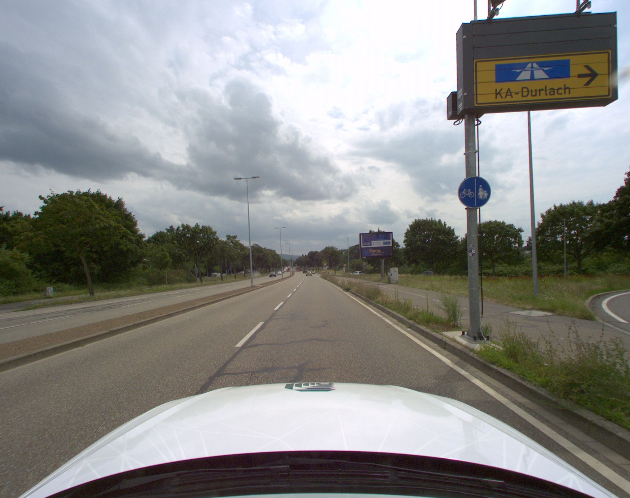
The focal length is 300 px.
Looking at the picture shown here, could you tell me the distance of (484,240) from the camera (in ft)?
202

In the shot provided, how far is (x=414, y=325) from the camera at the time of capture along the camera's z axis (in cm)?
760

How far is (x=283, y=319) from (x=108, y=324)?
189 inches

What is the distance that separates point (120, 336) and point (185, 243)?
1696 inches

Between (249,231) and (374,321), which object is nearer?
(374,321)

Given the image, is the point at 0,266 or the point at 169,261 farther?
the point at 169,261

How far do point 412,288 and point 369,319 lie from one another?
37.1ft

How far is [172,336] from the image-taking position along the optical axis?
695 centimetres

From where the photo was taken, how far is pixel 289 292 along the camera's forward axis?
821 inches

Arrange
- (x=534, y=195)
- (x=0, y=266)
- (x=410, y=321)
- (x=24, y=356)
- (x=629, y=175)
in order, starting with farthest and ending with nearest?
(x=629, y=175), (x=0, y=266), (x=534, y=195), (x=410, y=321), (x=24, y=356)

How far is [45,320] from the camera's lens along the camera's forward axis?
1056cm

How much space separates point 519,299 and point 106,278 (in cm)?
4184

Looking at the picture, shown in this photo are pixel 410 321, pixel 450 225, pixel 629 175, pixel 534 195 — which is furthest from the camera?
pixel 450 225

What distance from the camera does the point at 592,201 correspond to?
159ft

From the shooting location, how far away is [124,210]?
38.8 metres

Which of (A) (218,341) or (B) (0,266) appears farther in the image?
(B) (0,266)

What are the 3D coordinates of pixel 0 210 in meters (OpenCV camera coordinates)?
(-50.86, -6.00, 47.00)

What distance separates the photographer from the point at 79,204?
2374 centimetres

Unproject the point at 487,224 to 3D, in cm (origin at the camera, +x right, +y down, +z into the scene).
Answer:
(3106, -427, 5534)

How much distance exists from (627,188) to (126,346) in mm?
46249

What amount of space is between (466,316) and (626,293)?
15.8m

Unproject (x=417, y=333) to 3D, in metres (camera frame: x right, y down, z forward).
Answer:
(2.41, 1.99, 6.99)

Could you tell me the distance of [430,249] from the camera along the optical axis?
59050 mm
